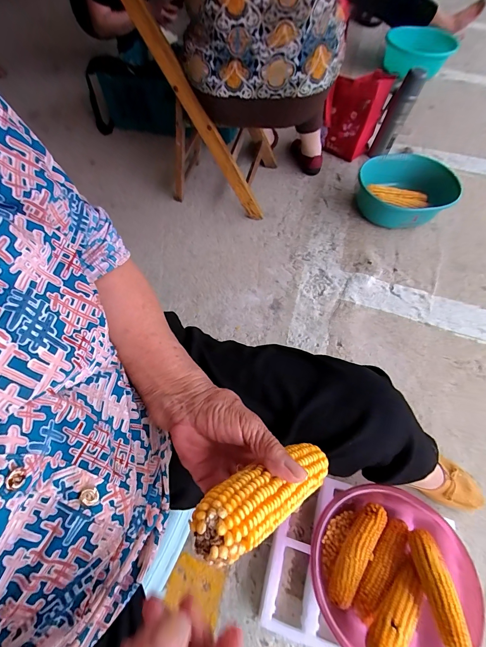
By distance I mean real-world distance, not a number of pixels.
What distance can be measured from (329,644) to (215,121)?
1.208 m

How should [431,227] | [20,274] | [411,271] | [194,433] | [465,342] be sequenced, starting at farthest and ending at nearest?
1. [431,227]
2. [411,271]
3. [465,342]
4. [194,433]
5. [20,274]

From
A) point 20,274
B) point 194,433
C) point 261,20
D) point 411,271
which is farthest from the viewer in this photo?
point 411,271

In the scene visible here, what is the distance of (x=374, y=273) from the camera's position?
98.8cm

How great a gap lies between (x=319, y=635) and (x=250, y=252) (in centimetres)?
94.5

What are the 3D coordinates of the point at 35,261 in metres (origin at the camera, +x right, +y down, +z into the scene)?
(-0.135, -0.040, 0.184)

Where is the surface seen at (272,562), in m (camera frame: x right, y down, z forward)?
(0.054, 0.458, 0.557)

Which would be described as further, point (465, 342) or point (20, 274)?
point (465, 342)

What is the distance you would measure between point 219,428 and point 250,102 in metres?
0.852

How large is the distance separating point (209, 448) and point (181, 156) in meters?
1.053

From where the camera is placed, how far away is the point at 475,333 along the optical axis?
89.1 centimetres

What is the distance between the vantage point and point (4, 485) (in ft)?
0.489

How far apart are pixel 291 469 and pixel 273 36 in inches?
35.58

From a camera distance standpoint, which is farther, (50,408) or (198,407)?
(198,407)

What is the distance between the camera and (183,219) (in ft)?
3.707

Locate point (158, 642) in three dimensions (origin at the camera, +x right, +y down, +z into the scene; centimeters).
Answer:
(-4.3, 16.2, 14.2)

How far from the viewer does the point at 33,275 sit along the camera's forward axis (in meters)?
0.187

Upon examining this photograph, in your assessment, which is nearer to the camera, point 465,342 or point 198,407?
point 198,407

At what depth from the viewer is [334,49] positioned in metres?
0.765

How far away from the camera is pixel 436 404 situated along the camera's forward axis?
2.515ft

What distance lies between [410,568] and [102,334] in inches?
26.23

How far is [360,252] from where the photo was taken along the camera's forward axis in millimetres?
1037

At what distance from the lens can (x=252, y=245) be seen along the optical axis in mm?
1048
